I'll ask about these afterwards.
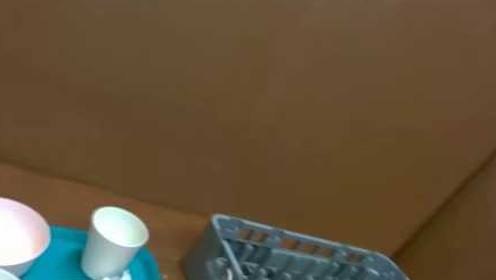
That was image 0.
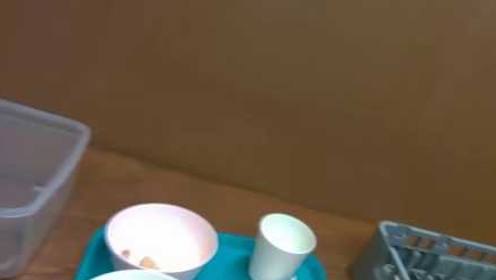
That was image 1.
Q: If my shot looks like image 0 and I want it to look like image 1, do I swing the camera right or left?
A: left
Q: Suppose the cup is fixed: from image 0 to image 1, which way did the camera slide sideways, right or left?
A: left
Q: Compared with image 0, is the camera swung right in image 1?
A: no
